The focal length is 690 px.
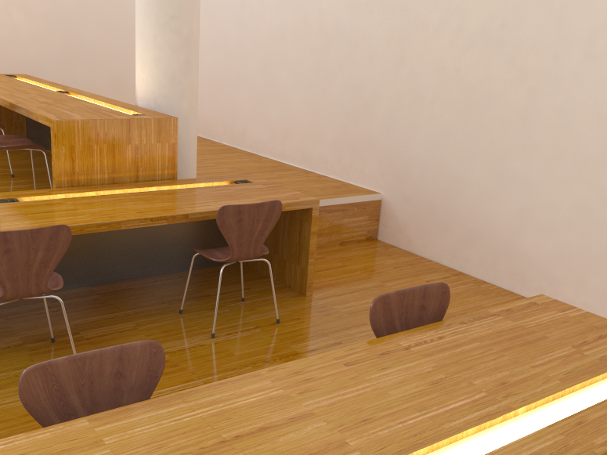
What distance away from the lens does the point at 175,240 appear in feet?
14.4

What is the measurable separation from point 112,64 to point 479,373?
259 inches

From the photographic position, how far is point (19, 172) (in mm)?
5280

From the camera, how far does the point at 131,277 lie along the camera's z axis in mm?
4272

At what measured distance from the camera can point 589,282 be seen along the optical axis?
4.12 metres

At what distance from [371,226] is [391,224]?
0.16 m

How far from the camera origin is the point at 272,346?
11.5 feet

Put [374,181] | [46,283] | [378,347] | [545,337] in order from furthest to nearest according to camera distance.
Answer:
[374,181] > [46,283] > [545,337] > [378,347]

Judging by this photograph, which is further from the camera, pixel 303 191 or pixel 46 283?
pixel 303 191

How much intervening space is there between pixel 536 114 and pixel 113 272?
275 centimetres

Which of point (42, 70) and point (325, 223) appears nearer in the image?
point (325, 223)

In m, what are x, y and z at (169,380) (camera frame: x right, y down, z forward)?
(-0.60, 0.69, 3.08)

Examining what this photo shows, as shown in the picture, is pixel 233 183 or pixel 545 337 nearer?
pixel 545 337

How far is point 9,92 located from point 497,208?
3506 mm

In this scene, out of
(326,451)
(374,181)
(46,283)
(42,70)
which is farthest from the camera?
(42,70)

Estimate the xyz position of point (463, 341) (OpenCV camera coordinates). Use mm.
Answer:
(515, 369, 2234)

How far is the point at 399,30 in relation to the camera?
16.9 feet

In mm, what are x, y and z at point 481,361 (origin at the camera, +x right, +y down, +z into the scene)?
(539, 407, 2103)

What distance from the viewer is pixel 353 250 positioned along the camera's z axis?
519 cm

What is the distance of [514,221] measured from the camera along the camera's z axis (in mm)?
4495

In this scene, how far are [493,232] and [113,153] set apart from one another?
2489 millimetres

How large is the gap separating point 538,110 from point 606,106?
44cm

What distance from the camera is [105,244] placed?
13.5ft
